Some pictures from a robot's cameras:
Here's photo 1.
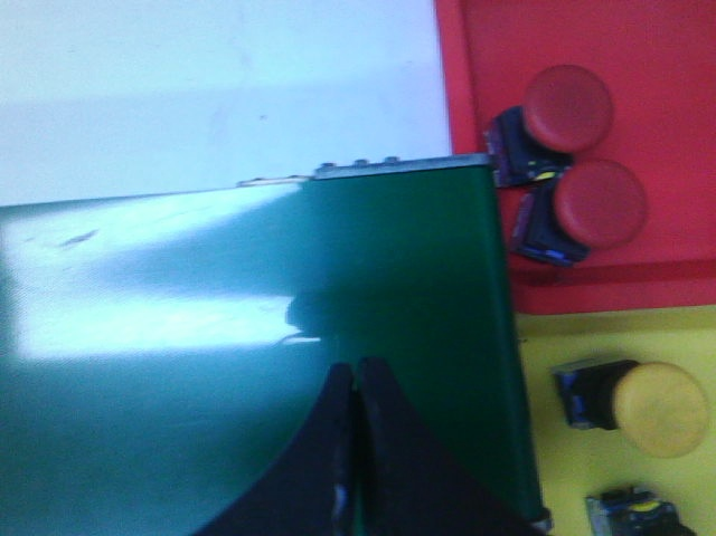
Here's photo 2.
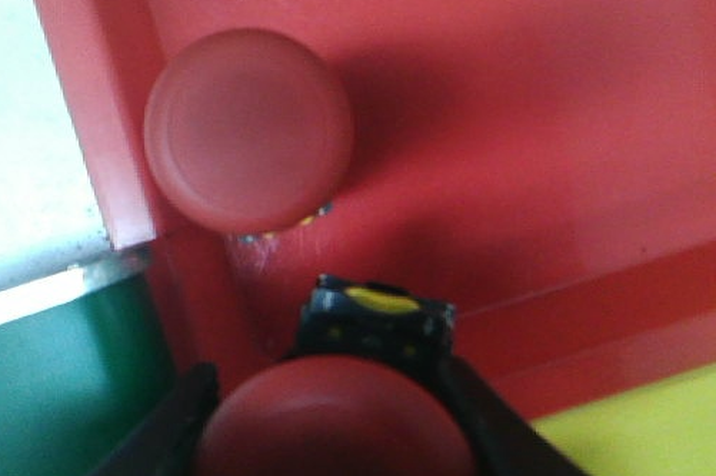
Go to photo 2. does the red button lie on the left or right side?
Left.
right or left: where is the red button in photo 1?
Right.
